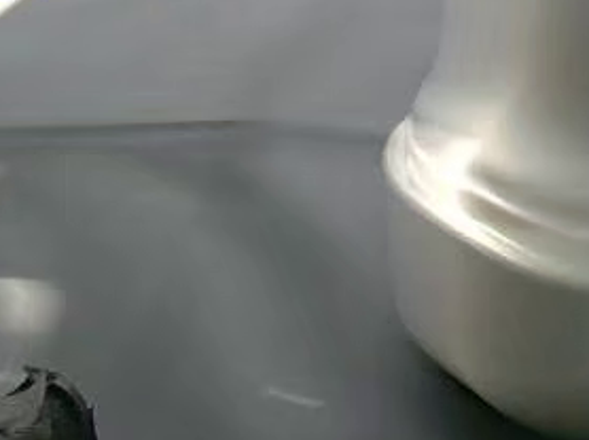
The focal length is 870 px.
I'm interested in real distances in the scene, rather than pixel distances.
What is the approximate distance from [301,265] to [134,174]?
0.085 m

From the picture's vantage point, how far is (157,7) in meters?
0.440

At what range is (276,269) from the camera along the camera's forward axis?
0.806 ft

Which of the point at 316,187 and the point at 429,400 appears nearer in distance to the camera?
the point at 429,400

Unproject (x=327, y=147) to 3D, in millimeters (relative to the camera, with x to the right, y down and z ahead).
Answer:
(11, -24, 304)

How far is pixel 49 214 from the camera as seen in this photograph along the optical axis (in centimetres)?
28.8

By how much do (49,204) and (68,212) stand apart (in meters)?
0.011

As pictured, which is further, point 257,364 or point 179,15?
point 179,15

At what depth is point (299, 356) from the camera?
214mm

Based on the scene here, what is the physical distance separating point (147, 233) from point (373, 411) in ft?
0.349

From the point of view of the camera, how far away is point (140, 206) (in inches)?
11.22

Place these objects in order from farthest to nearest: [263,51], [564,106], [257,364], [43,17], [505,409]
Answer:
[43,17], [263,51], [257,364], [505,409], [564,106]

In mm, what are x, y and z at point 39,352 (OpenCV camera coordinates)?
(-66, 35, 227)

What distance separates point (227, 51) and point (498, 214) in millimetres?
246

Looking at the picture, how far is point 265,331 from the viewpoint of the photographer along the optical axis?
0.224 metres

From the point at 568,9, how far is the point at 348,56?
233mm

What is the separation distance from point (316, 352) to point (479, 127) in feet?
0.263

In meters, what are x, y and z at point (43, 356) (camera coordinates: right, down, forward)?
(-0.065, 0.036, 0.226)

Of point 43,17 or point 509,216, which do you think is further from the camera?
point 43,17

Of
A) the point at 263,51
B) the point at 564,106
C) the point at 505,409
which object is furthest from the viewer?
the point at 263,51

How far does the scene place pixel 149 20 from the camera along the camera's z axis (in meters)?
0.426

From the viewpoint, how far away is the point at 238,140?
314 mm

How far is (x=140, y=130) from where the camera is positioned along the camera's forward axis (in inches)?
13.03
